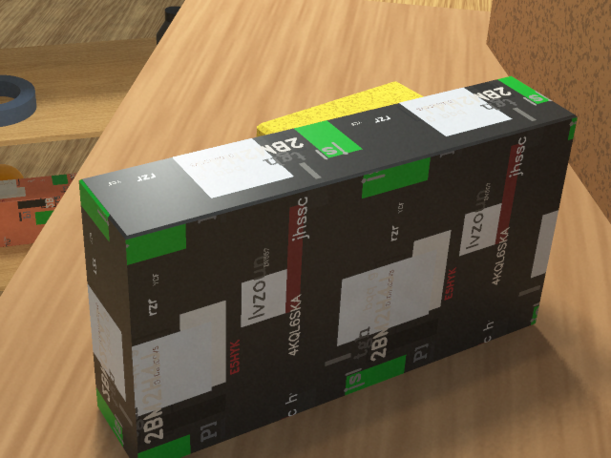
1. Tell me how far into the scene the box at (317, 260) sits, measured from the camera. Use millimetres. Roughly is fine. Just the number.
347
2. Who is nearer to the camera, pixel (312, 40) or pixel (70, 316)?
pixel (70, 316)
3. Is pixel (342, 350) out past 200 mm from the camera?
Yep
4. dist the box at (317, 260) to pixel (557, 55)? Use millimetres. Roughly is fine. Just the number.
258
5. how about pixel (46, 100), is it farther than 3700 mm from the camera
Nope
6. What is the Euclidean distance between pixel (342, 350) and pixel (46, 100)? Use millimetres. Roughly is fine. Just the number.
1237
